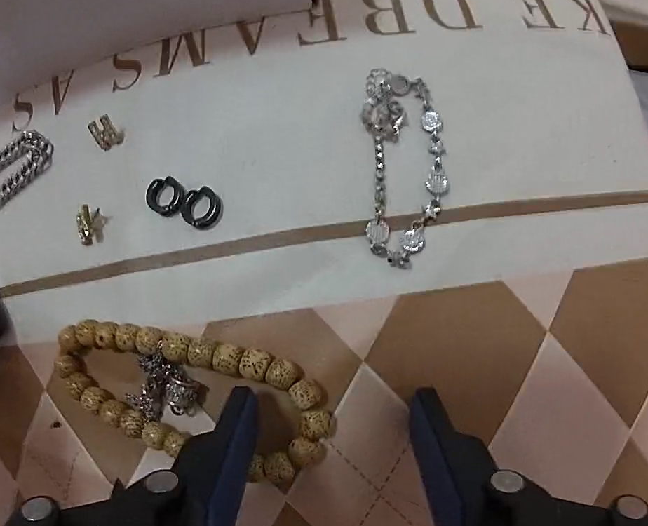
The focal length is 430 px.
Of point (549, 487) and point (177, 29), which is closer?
point (549, 487)

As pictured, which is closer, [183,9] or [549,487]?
[549,487]

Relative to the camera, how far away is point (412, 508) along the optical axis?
11.8 centimetres

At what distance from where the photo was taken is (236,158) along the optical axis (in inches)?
5.58

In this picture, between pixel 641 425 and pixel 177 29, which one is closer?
pixel 641 425

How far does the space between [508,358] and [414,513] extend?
0.057m

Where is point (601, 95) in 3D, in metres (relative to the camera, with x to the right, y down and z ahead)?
(0.107, -0.067, 0.134)

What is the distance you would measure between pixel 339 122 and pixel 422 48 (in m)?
0.044

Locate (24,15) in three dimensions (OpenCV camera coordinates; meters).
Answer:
(-0.120, -0.102, 0.121)

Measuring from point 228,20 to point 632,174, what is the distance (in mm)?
168

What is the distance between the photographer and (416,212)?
133mm

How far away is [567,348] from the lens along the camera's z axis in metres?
0.122

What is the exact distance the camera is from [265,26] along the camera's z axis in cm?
15.1

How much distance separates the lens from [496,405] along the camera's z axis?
121mm

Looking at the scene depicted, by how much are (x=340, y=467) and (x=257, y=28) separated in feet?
0.527

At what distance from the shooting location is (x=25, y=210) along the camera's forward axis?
0.487 ft

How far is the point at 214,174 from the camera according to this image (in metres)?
0.142

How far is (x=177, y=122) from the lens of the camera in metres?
0.147

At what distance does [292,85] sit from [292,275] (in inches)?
2.67

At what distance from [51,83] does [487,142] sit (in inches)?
7.36

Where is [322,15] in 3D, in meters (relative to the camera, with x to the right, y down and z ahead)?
(-0.001, -0.097, 0.149)
